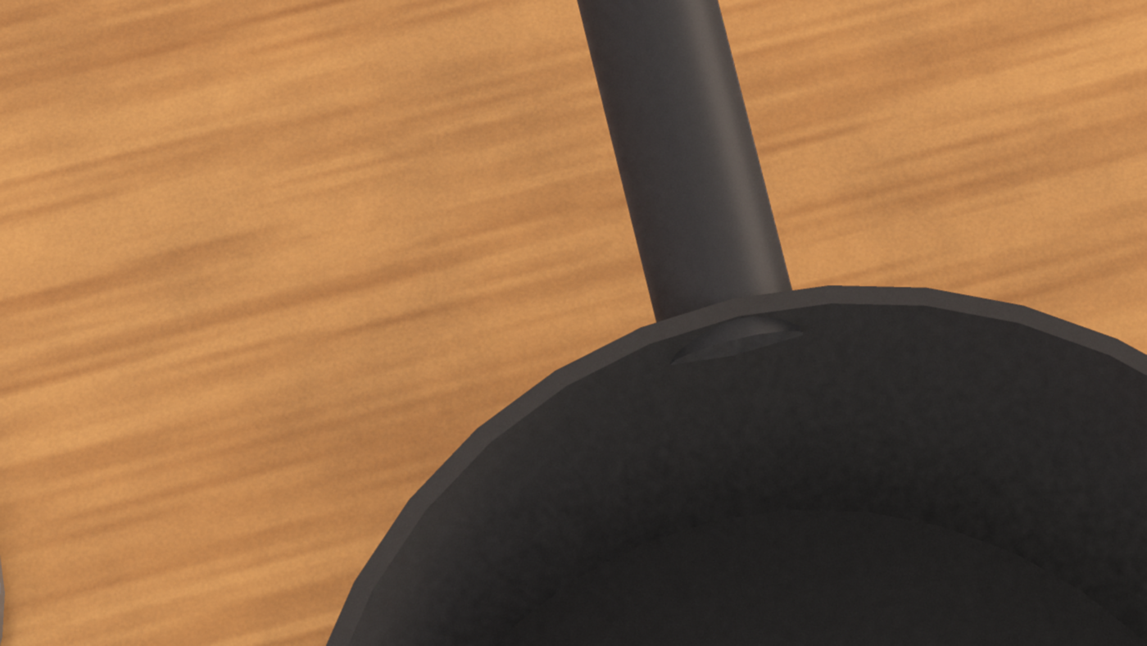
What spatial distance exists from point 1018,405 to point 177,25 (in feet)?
0.638

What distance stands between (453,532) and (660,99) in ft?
0.243

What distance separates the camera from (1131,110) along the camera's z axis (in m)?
0.536

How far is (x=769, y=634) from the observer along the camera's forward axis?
0.492 meters

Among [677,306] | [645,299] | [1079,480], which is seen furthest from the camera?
[645,299]

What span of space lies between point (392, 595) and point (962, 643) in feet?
0.411

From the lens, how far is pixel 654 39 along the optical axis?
1.400ft

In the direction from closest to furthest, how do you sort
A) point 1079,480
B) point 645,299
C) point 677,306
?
point 677,306 < point 1079,480 < point 645,299

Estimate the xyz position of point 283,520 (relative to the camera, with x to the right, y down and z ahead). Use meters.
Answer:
(-0.053, 0.036, 0.505)

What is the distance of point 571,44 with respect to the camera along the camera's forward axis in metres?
0.542

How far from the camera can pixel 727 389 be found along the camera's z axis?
0.443 meters

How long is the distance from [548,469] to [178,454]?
0.100 meters

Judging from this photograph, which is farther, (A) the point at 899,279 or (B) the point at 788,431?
(A) the point at 899,279

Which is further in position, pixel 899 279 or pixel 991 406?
pixel 899 279

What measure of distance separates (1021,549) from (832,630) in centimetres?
3.7

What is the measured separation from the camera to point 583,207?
0.529 meters

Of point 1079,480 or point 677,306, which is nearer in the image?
point 677,306

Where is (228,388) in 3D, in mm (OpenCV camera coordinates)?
(-64, 12, 515)

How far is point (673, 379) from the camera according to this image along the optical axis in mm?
432

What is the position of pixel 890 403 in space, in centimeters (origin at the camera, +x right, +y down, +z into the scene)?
(5.2, 1.3, 45.4)

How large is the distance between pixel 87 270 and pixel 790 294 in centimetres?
16.4

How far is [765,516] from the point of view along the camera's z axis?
50.1cm

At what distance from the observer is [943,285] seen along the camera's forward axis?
0.522m
